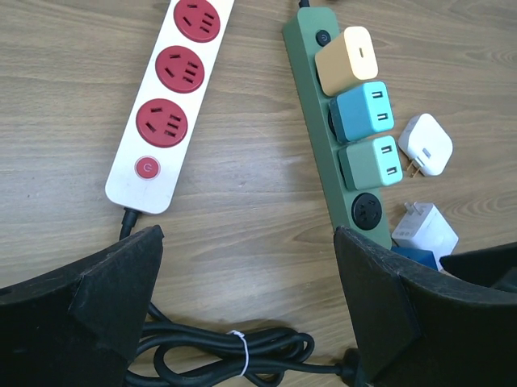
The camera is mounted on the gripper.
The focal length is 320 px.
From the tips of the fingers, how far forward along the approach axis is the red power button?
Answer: 78 millimeters
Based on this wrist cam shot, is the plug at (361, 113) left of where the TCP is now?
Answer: No
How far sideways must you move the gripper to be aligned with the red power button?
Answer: Left 74 millimeters
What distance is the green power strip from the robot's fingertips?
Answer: 236 millimeters
